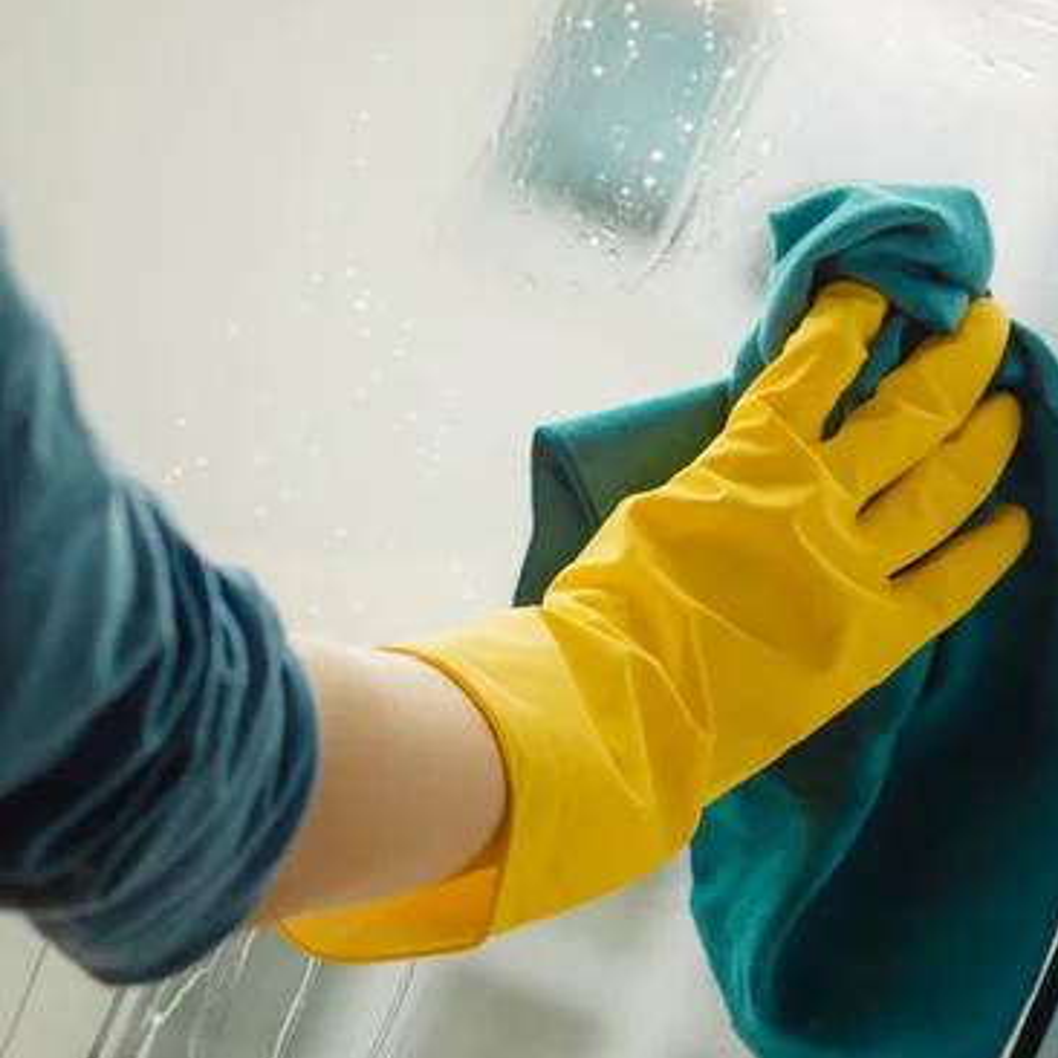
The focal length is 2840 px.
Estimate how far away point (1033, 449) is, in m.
0.906
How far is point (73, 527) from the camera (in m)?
0.620
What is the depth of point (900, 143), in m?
1.004
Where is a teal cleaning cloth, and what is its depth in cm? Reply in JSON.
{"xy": [917, 767], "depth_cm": 92.5}
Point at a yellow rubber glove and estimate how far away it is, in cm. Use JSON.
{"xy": [721, 620], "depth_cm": 82.1}
